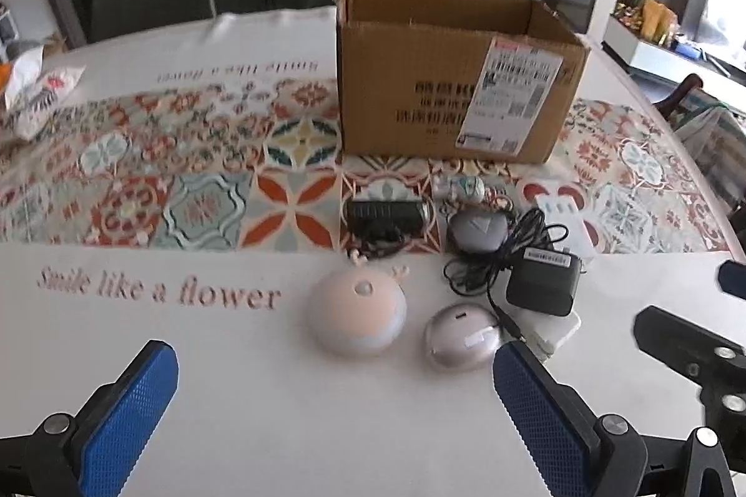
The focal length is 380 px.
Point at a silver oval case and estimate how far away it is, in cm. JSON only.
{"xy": [462, 337], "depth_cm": 25.2}
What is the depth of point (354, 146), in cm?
39.3
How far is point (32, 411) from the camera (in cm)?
24.2
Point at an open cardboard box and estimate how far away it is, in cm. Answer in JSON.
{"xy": [456, 86], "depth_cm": 32.0}
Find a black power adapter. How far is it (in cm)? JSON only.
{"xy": [543, 287], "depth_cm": 24.5}
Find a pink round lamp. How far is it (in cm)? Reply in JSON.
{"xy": [357, 318], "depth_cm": 26.3}
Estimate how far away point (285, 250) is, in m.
0.339
